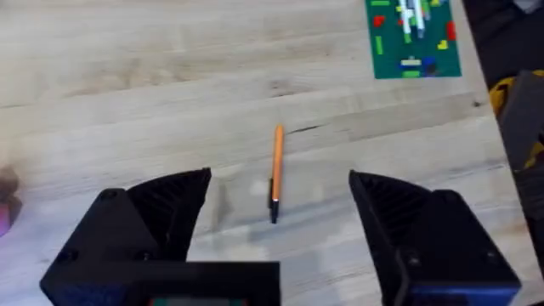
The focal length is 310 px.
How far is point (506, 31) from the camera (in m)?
1.199
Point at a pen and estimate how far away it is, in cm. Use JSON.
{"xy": [276, 172], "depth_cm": 45.6}
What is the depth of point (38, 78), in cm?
43.3
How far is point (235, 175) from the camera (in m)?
0.455
